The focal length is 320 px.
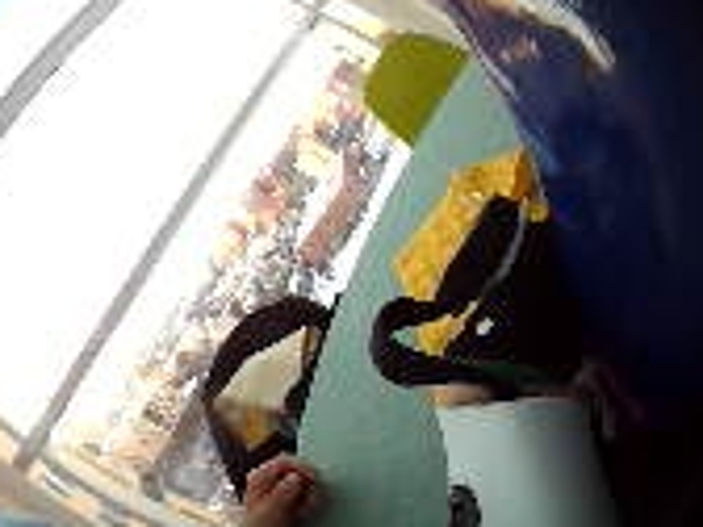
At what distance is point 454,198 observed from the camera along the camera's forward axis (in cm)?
45.9

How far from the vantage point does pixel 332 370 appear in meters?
0.523

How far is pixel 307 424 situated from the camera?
49.2 centimetres

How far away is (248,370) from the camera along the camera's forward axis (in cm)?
78.7

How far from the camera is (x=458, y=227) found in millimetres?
429

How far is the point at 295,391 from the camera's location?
579 millimetres

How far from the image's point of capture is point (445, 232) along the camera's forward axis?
44.5 cm

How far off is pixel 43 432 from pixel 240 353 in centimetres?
131.2

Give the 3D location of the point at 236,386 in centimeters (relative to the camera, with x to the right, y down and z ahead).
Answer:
(-25.7, 31.3, 75.9)

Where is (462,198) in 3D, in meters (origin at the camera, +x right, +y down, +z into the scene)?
(0.154, -0.081, 0.447)

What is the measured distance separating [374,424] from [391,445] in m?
0.044

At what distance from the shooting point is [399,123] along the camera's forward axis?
3.835ft

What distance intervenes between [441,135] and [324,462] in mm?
576

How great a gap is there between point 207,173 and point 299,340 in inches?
39.95

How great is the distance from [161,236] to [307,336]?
3.092 feet

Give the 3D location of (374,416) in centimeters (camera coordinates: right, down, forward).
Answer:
(3.3, 17.2, 37.1)

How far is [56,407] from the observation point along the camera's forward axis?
44.05 inches
